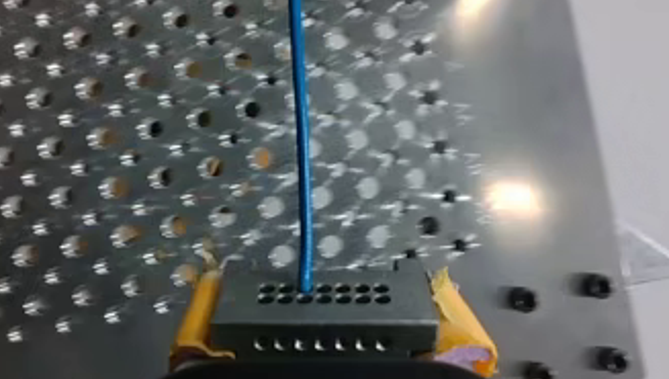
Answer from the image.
Query: I want to know how far the spot at pixel 447,62 is from the camera. Say it as you would aloud.
Result: twenty-five centimetres
Query: Of the spot at pixel 387,324 and the spot at pixel 444,263, which has the smaller depth?
Result: the spot at pixel 387,324
Query: Could you check if the spot at pixel 172,82 is closer to the camera than 40 centimetres? Yes or no?
Result: yes
Query: What depth does the camera see the spot at pixel 381,203 at? Say it as you would aloud.
Result: twenty-five centimetres
